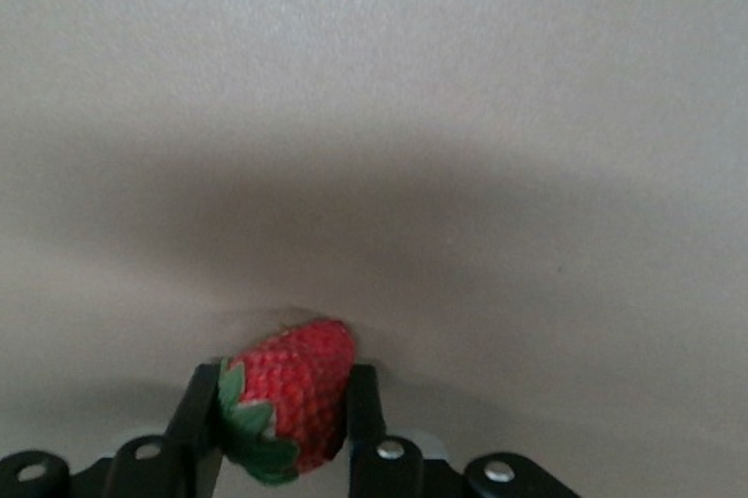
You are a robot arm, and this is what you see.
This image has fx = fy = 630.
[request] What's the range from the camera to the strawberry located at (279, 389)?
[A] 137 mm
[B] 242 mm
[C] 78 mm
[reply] A
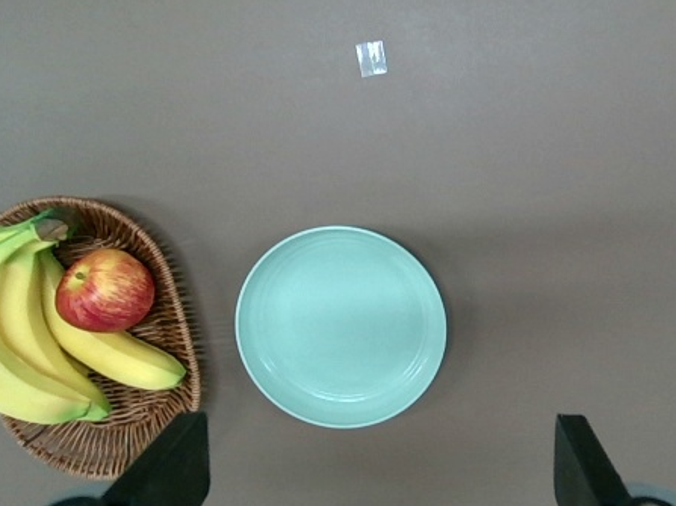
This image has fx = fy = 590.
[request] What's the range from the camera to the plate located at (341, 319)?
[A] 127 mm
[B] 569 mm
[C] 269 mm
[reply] B
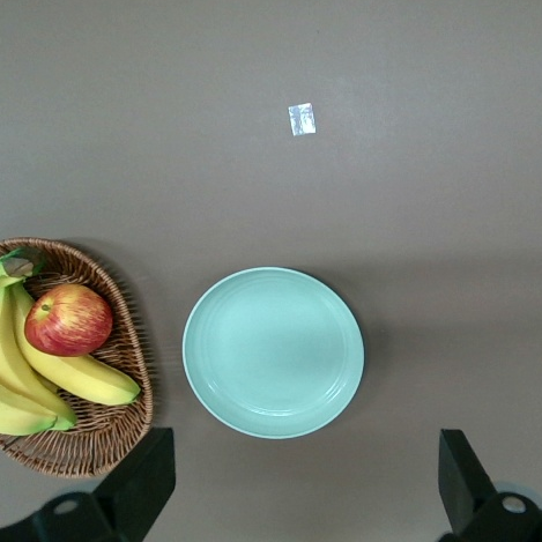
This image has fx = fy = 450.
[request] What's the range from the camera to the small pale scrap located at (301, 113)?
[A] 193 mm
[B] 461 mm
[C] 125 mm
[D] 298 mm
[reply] B
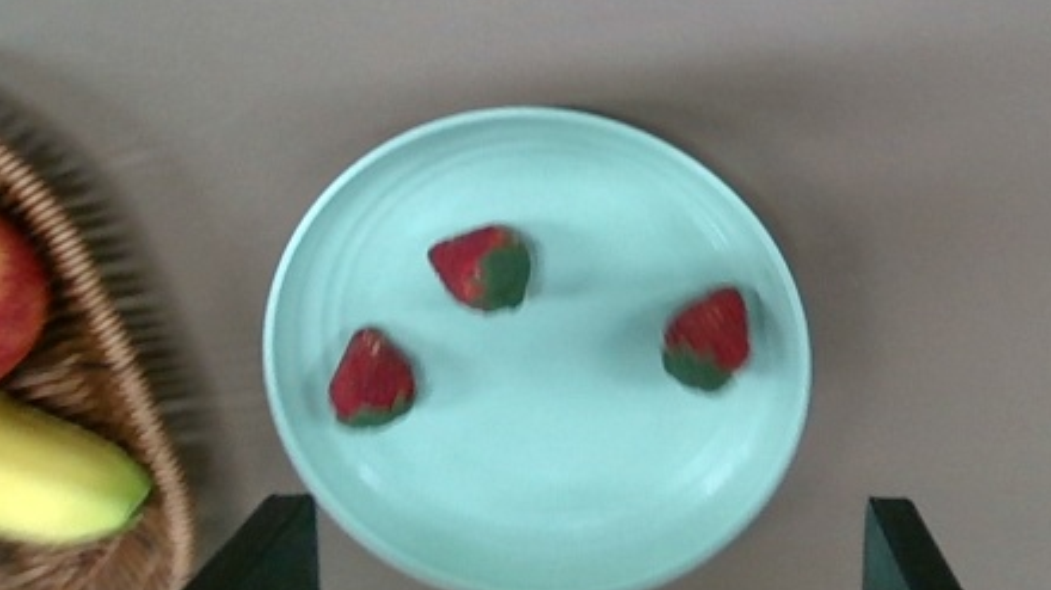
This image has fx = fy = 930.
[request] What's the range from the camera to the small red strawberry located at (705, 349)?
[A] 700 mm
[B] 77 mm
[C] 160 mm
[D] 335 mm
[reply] D
